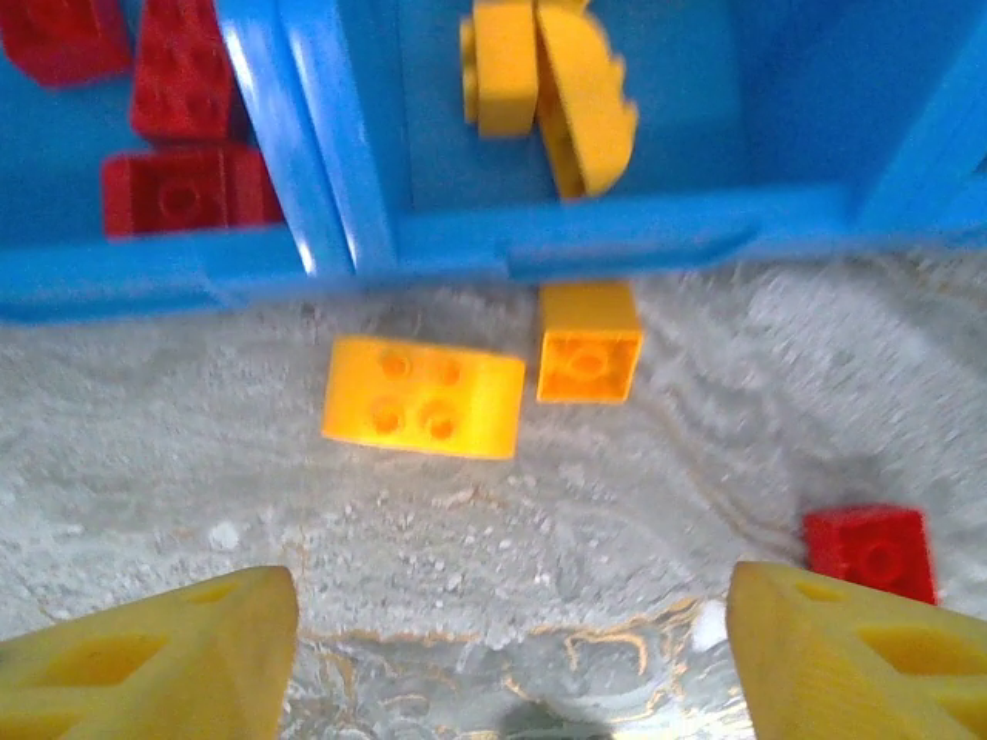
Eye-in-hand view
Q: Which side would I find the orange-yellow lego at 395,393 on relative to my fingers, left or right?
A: left
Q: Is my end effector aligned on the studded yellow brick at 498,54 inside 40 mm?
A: no
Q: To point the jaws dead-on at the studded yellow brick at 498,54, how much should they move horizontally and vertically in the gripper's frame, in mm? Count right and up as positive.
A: [-4, 80]
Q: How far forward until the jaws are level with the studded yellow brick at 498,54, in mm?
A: 148
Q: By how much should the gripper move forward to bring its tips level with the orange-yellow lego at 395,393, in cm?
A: 9.1
